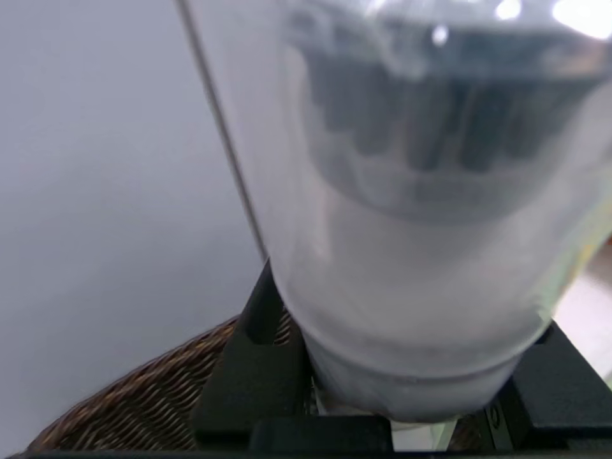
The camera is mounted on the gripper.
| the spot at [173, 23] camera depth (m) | 0.19 |
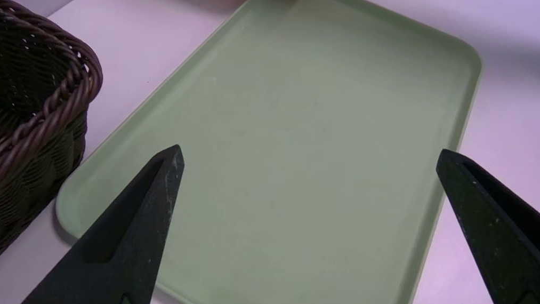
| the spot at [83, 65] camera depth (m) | 0.23 |
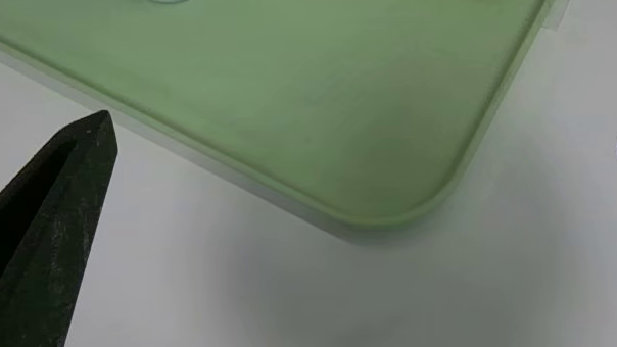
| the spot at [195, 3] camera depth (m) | 0.30 |
